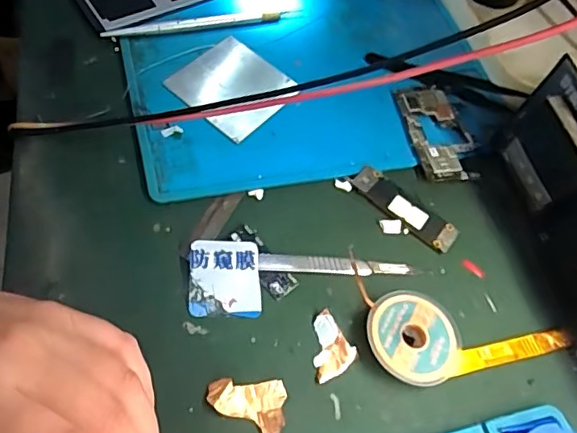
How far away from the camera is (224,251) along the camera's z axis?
0.285 metres

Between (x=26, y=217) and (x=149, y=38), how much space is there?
15.1cm

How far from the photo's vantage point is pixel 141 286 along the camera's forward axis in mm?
273

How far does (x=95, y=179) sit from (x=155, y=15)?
0.138 meters

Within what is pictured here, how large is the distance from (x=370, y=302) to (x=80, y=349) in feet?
0.465

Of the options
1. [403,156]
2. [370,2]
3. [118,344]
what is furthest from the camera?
[370,2]

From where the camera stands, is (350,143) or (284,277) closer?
(284,277)

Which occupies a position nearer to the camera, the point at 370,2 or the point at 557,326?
the point at 557,326

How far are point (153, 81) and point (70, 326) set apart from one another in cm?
17.7

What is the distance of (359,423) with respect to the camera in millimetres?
264

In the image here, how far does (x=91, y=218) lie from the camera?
285 mm

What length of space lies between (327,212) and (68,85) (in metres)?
0.181

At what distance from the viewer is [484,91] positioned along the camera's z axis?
36.9 cm

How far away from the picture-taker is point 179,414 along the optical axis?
0.246 m

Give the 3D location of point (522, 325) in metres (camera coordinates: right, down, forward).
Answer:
(0.120, 0.056, 0.307)

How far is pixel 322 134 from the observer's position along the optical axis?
0.337m

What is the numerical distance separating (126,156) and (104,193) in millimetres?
27

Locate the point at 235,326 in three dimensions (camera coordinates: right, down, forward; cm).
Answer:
(-2.9, 5.5, 27.4)

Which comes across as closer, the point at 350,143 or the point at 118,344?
the point at 118,344

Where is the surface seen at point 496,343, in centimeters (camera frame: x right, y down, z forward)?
(10.4, 6.4, 29.8)

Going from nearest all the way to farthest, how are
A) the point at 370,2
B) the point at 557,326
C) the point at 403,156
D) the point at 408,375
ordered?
the point at 408,375, the point at 557,326, the point at 403,156, the point at 370,2

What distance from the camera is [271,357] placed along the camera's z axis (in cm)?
27.0

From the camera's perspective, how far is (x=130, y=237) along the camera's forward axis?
0.284m
